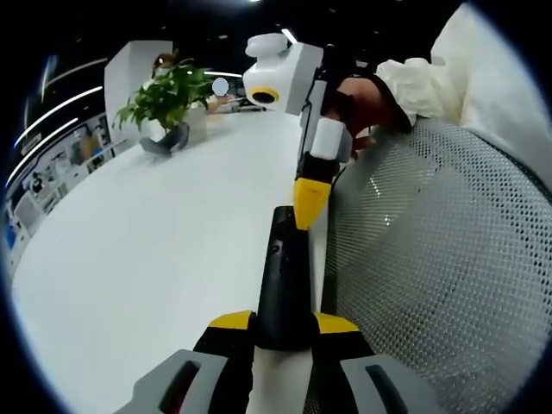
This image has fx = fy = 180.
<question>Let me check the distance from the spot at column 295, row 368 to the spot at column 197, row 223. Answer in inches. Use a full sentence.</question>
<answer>From the spot at column 295, row 368 to the spot at column 197, row 223 it is 7.2 inches.</answer>
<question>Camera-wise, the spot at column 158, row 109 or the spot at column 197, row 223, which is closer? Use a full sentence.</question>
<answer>Of the spot at column 158, row 109 and the spot at column 197, row 223, the shallower in depth is the spot at column 197, row 223.</answer>
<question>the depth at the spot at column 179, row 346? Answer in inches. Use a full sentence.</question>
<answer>The distance between the lens and the spot at column 179, row 346 is 3.7 inches.</answer>
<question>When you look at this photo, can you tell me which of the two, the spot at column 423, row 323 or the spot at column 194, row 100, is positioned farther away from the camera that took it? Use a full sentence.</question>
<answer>For the spot at column 423, row 323 versus the spot at column 194, row 100, the deeper object is the spot at column 194, row 100.</answer>
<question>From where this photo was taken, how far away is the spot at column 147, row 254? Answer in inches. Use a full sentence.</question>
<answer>The spot at column 147, row 254 sits 6.3 inches from the camera.</answer>
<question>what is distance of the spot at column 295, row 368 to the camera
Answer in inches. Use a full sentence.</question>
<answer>In camera coordinates, the spot at column 295, row 368 has a depth of 3.6 inches.</answer>
